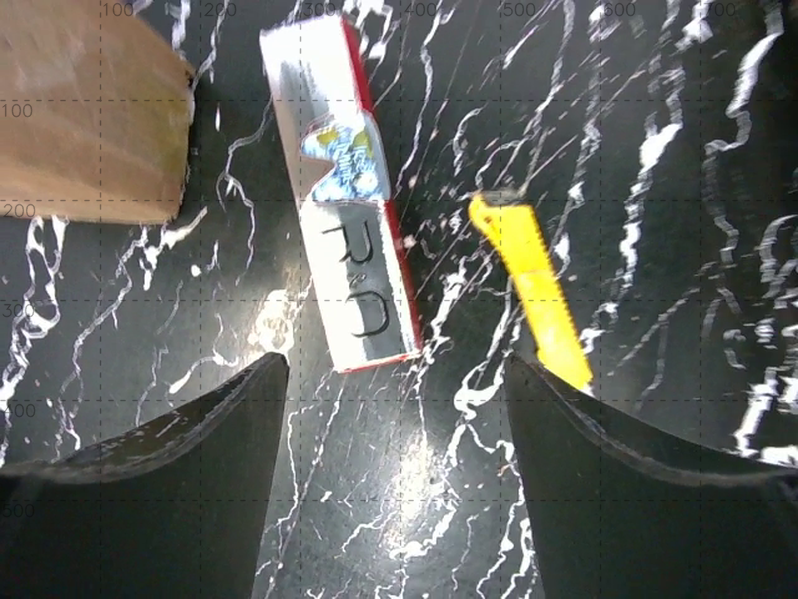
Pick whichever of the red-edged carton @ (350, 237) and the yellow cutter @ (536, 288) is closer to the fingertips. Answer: The red-edged carton is nearest.
